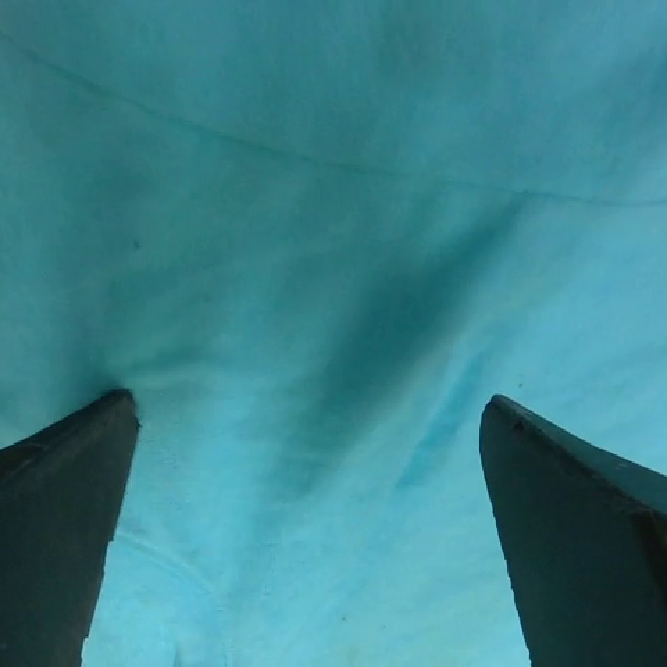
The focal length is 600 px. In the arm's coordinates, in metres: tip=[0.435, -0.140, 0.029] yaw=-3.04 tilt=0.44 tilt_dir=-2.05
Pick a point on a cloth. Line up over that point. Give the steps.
Cloth: pixel (313, 320)
Where the gripper would land: (289, 385)
Offset right in the picture ≈ 0.006 m
Offset up in the picture ≈ 0.019 m
Picture right, in the arm's axes = (cos(yaw), sin(yaw)) = (cos(-3.04), sin(-3.04)) = (-0.995, -0.101)
Picture up, in the arm's axes = (-sin(yaw), cos(yaw)) = (0.101, -0.995)
Move = offset right × picture right + offset up × picture up = 0.006 × (-0.995, -0.101) + 0.019 × (0.101, -0.995) = (-0.004, -0.020) m
New position = tip + move = (0.435, -0.140) + (-0.004, -0.020) = (0.431, -0.160) m
Length of the move = √((-0.004)² + (-0.020)²) = 0.02040 m
Already lined up (within 0.02 m)? 0.02040 ≥ 0.02, so no
